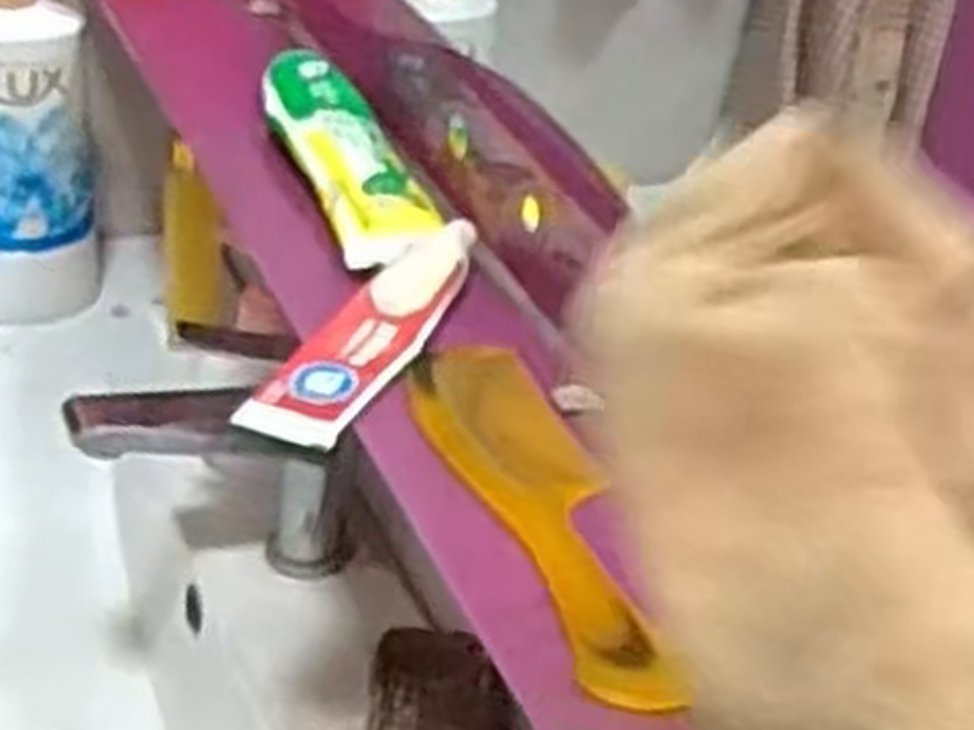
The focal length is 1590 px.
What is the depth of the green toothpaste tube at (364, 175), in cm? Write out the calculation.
Edges: (272, 57), (402, 253)
Actual size ≈ 11.3 cm
Size in pixels = √((402 - 272)² + (253 - 57)²) = 235 px
Depth = focal length × actual size / size in pixels = 1590 × 11.3 / 235 = 76.5 cm
